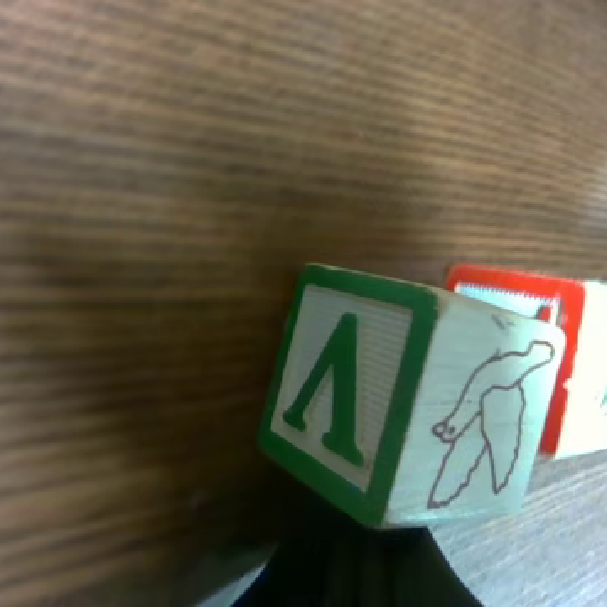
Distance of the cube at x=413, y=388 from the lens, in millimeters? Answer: approximately 65 millimeters
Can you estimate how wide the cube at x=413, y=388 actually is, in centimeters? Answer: approximately 3.9 centimeters
